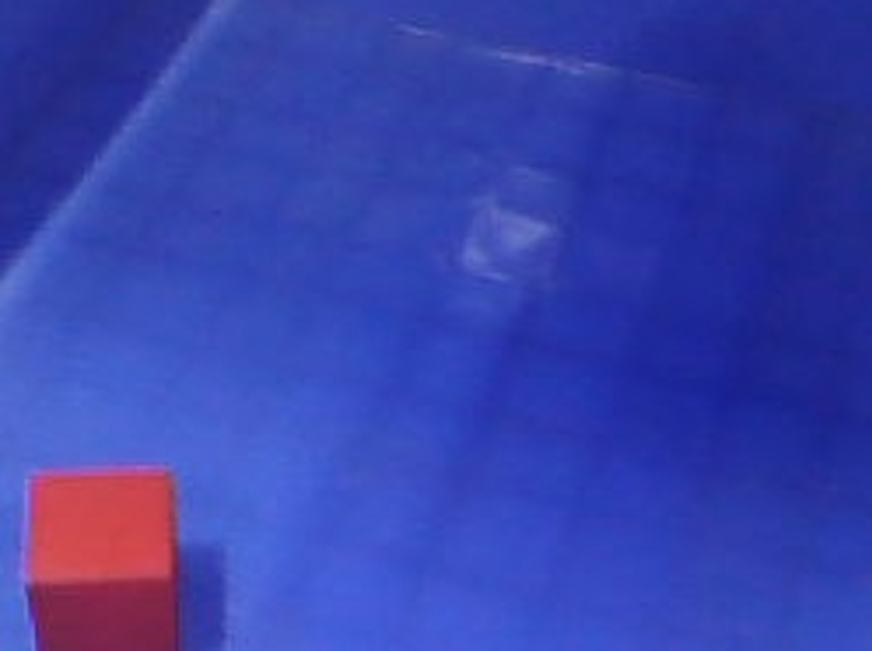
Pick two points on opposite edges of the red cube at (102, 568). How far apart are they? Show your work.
Real span: about 3.5 cm
Opposite edges: (26, 568), (176, 568)
Apparent span = 176 - 26 = 150 px
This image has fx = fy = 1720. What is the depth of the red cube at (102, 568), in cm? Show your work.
Depth = focal length * real span / apparent span = 1720 * 3.5 / 150 = 40.1 cm
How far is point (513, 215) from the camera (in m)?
0.56
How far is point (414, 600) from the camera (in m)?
0.45
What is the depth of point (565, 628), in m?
0.45
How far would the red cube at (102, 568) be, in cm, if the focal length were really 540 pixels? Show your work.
Depth = focal length * real span / apparent span = 540 * 3.5 / 150 = 12.6 cm
